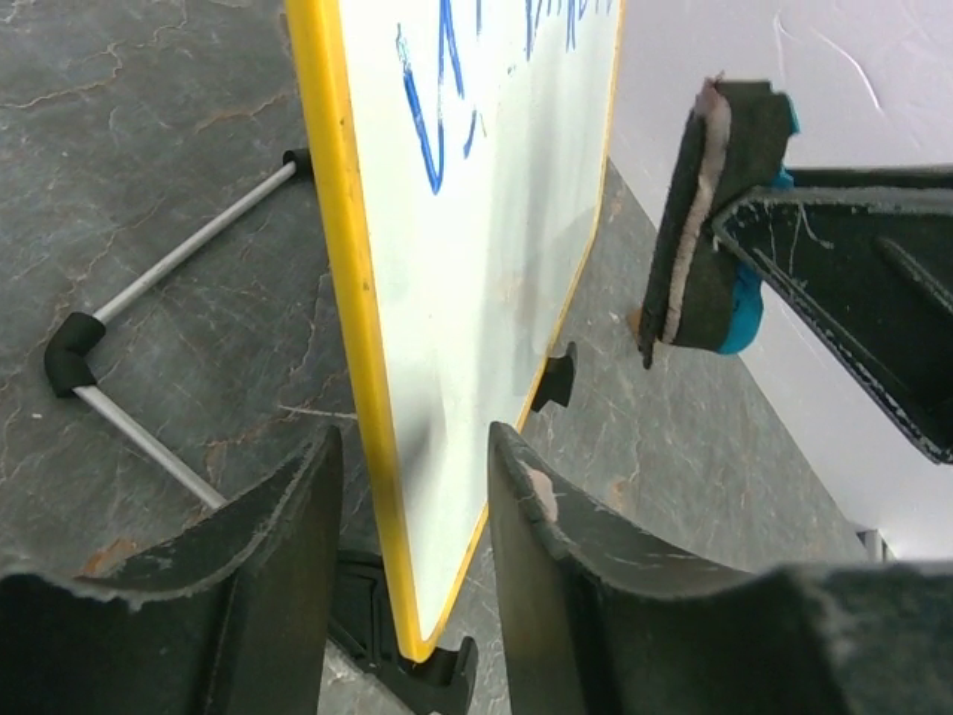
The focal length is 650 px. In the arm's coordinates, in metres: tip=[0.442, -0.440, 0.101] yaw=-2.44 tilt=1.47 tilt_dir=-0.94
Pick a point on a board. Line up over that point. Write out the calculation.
Board: at (456, 90)
Where the gripper would land: (412, 439)
Offset right in the image ≈ -0.028 m, after correcting for the viewing angle (in raw pixels, the point is right of the landing spot)
Offset up in the image ≈ 0.051 m
Image right, in the arm's axes = (cos(yaw), sin(yaw)) = (cos(-2.44), sin(-2.44)) = (-0.764, -0.645)
Image up, in the arm's axes = (-sin(yaw), cos(yaw)) = (0.645, -0.764)
Move = offset right × image right + offset up × image up = -0.028 × (-0.764, -0.645) + 0.051 × (0.645, -0.764) = (0.054, -0.021) m
Goal = tip + move = (0.442, -0.440) + (0.054, -0.021) = (0.496, -0.461) m
Distance to move = √(0.054² + (-0.021)²) = 0.058 m
Already lined up (within 0.02 m)? 0.058 ≥ 0.02, so no
